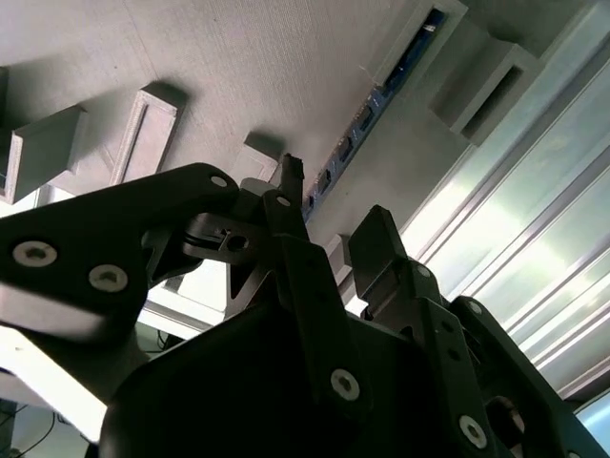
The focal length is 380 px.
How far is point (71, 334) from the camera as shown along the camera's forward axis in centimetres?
6.4

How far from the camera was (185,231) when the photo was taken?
0.335 feet

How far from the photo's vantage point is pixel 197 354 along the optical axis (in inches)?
2.59

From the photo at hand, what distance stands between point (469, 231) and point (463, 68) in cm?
8.6

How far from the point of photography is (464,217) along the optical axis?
197mm

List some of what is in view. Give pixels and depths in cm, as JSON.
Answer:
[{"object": "ram", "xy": [381, 91], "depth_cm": 14.5}, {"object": "tray", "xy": [239, 67], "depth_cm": 15.7}]

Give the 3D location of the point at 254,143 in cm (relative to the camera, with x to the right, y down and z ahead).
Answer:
(-2.2, -3.7, 17.0)

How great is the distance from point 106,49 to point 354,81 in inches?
4.10

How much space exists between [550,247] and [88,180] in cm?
24.6

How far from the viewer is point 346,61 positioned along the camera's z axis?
15.5 centimetres

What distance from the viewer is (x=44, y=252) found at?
0.07m

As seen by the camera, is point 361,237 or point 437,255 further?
point 437,255

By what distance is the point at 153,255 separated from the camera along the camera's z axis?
0.296 ft

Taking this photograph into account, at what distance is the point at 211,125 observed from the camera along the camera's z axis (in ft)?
0.56

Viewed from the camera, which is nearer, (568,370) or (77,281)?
(77,281)

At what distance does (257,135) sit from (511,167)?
123 mm

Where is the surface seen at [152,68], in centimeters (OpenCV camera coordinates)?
(-6.4, -6.7, 15.9)

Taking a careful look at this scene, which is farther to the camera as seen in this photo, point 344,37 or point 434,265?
point 434,265
